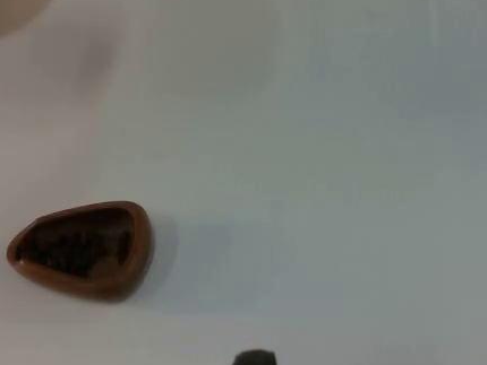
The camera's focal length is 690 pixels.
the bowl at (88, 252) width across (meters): 0.095
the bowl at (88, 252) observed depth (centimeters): 48.0
